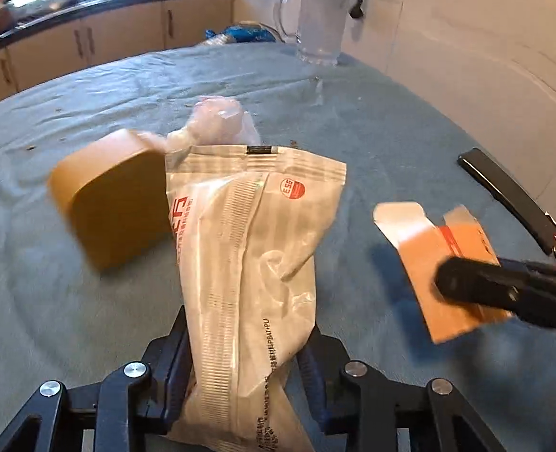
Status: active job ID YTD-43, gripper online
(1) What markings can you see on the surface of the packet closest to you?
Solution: It has small red printed markings, including a rounded one near the top.
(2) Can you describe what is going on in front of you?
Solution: A crinkled, cream-white packet stands out in front of my dark gripper fingers, above a blue-grey tabletop. Behind it are a blurry tan object and a crumpled pale item, and a dark gripper part on the right is by a smaller white and orange packet. Farther back there is a clear container and what look like wooden cabinets.
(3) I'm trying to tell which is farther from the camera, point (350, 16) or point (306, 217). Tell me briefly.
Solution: Point (350, 16) is farther.
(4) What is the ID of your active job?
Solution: YTD-43
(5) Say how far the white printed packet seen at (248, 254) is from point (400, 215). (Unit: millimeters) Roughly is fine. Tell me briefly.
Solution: 108 mm or so.
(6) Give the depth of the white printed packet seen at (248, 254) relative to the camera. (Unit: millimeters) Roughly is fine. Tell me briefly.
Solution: Around 92 mm.
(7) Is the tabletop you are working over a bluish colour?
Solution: Yes, the tabletop is blue-grey.
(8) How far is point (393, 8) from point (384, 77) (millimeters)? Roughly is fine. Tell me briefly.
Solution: 245 mm
